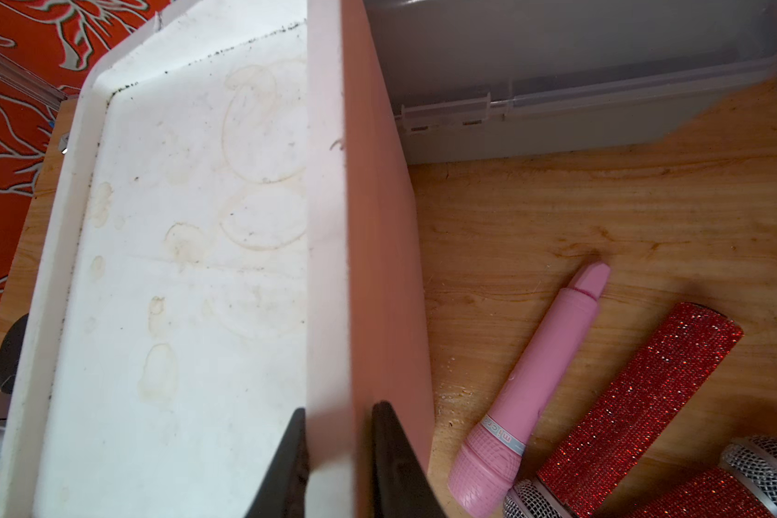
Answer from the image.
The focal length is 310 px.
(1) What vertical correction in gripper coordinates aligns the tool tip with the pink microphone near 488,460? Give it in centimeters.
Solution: It's 18.2 centimeters down in the gripper's frame.
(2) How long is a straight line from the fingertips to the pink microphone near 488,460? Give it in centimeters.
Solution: Roughly 23.9 centimeters.
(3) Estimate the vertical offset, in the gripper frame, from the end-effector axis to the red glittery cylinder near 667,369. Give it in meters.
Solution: Move the gripper 0.103 meters down.
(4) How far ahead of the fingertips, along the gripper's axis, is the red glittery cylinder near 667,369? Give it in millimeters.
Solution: 117 millimeters from the fingertips.
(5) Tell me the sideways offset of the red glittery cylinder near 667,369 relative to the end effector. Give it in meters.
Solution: 0.252 meters right, approximately.
